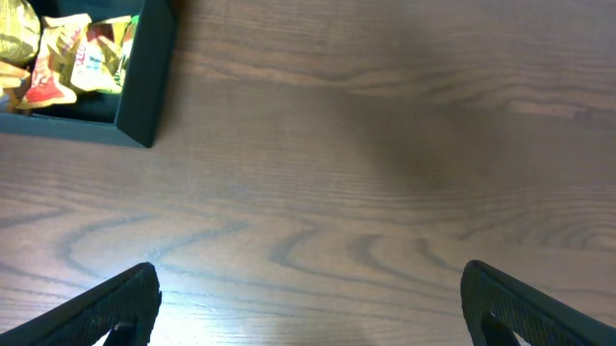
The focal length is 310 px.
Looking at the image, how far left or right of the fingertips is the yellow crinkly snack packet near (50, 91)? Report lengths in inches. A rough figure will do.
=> left by 11
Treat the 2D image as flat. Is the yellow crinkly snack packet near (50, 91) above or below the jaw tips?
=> above
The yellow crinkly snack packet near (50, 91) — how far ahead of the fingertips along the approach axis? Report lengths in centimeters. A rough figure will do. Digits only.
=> 26
